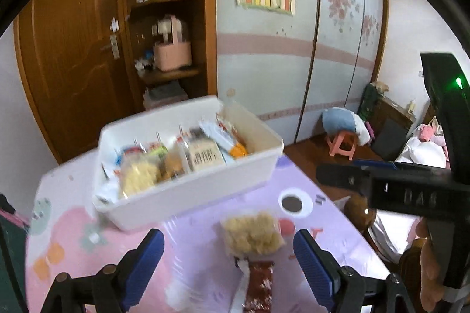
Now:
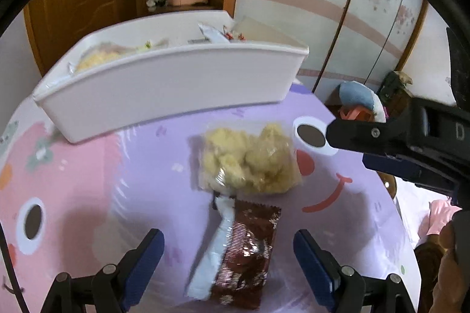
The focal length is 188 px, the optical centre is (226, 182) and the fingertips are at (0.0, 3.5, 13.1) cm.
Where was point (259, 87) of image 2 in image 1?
[252, 180]
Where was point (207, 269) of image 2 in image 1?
[239, 299]
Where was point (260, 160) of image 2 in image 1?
[258, 236]
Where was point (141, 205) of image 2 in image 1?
[194, 272]
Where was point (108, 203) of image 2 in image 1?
[170, 273]
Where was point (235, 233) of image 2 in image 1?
[251, 279]
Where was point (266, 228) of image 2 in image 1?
[267, 273]
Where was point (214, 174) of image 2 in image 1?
[233, 248]
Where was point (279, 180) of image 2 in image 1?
[271, 245]
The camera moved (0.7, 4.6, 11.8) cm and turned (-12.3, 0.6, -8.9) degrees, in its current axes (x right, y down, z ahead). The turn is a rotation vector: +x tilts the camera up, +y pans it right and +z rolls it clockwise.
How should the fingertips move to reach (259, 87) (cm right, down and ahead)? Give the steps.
In image 1: (252, 180)
Lens distortion: too large to triangulate
Estimated depth ≈ 19.7 cm
Right of the camera ≈ 3.9 cm
Down from the camera ≈ -11.1 cm
Offset = (right, down, depth) − fingertips = (3.9, -11.1, 19.7) − (0.0, 3.5, 13.1) = (3.9, -14.6, 6.6) cm
Would closing now pinch that exact spot? no
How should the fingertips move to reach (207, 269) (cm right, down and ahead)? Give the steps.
In image 1: (239, 299)
Lens distortion: too large to triangulate
Estimated depth ≈ 11.7 cm
Right of the camera ≈ -1.3 cm
Down from the camera ≈ 5.9 cm
Offset = (right, down, depth) − fingertips = (-1.3, 5.9, 11.7) − (0.0, 3.5, 13.1) = (-1.3, 2.4, -1.4) cm
Would closing now pinch that exact spot? no
